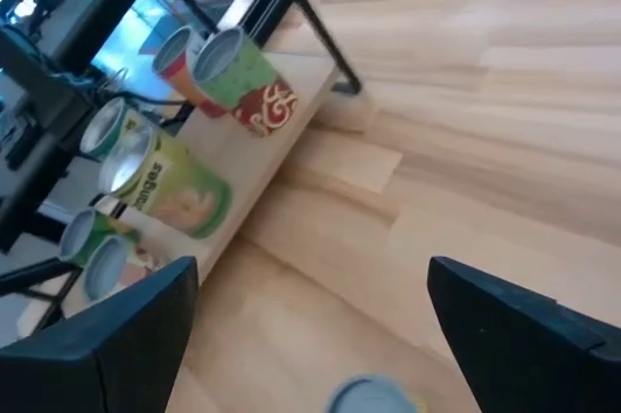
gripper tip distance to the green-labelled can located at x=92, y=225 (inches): 13.8
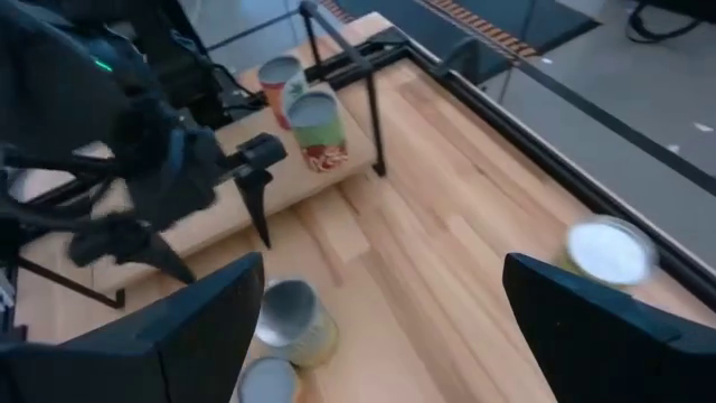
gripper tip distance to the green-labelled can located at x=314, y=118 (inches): 13.7
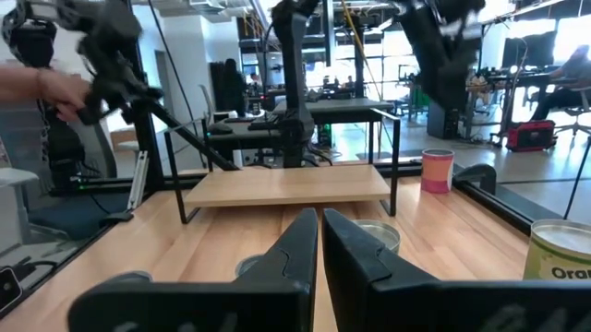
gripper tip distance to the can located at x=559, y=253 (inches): 11.3
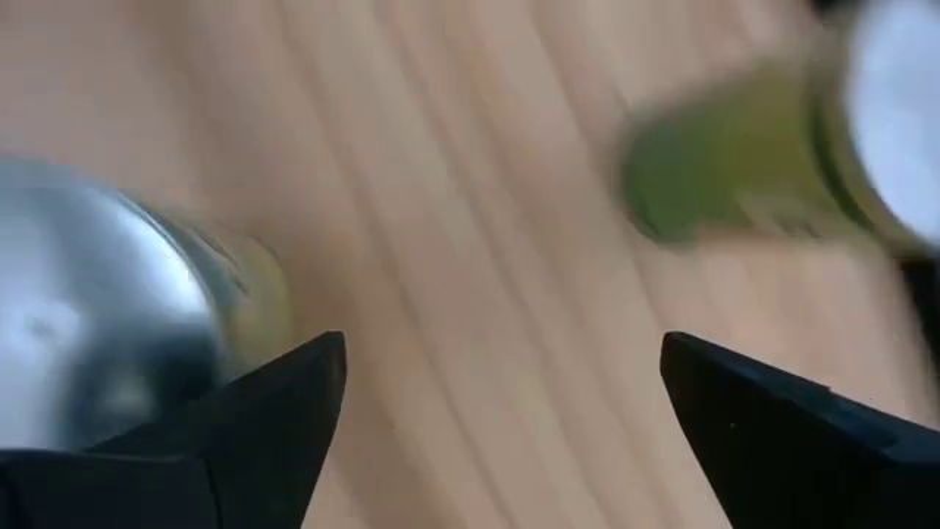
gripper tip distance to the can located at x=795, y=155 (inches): 3.6
